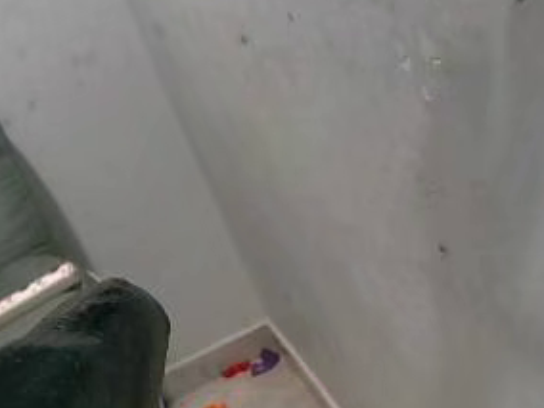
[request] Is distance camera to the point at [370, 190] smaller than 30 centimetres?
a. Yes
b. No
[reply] b
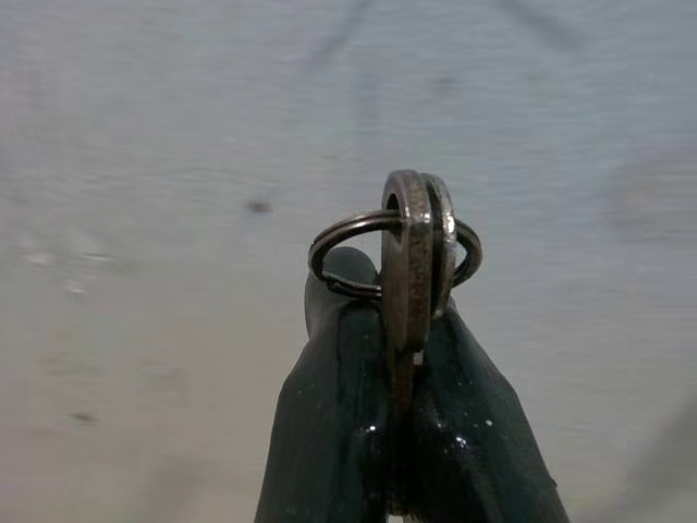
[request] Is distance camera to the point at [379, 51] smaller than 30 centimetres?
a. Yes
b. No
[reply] a
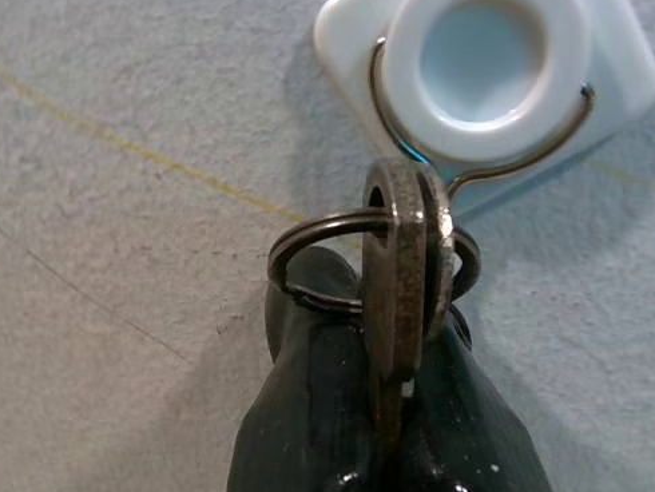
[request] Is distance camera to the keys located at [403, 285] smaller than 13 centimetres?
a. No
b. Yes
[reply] b
